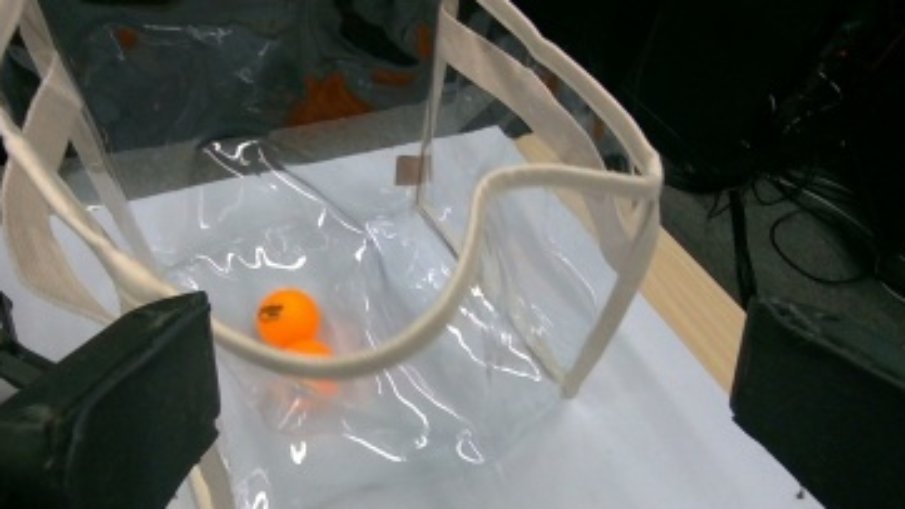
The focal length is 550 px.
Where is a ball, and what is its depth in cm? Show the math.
Location: (287, 319)
Edge pixels: (256, 318), (319, 318)
Size in pixels = 319 - 256 = 63 px
Actual size ≈ 3.9 cm
Distance from the camera = focal length × actual size / size in pixels = 550 × 3.9 / 63 = 34.0 cm
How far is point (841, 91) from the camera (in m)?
1.550
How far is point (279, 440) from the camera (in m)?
0.326
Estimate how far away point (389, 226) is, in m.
0.447
